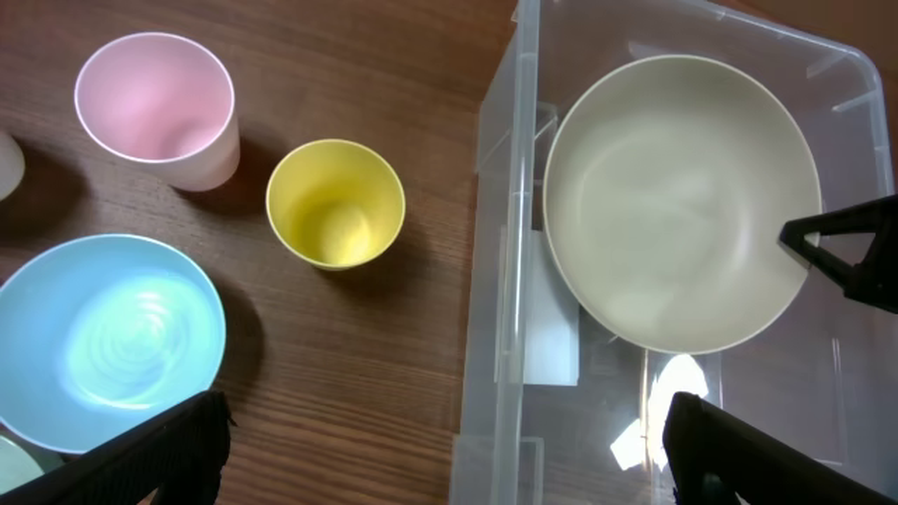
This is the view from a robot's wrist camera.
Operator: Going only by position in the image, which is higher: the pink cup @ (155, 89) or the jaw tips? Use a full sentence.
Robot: The pink cup @ (155, 89) is higher in the image.
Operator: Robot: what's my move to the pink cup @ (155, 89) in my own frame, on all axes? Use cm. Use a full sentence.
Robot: Travel 18.4 centimeters to the left, 4.1 centimeters up and 22.6 centimeters forward.
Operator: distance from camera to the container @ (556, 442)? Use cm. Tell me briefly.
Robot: Depth: 31.3 centimeters.
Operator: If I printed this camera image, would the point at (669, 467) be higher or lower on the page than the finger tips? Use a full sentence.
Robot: The point at (669, 467) is lower in the camera image.
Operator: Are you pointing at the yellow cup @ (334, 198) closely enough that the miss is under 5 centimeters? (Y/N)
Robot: N
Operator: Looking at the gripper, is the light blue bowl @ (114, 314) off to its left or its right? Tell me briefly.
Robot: My answer: left.
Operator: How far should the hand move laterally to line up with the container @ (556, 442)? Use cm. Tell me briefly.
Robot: About 7.3 centimeters to the right, I think.
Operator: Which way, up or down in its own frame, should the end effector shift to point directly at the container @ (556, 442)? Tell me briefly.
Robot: It's down.
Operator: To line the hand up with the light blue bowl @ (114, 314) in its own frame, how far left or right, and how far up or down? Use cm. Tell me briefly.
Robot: Move 21.4 centimeters to the left and 9.0 centimeters down.
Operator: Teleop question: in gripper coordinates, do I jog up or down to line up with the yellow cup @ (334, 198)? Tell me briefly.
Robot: Go down.
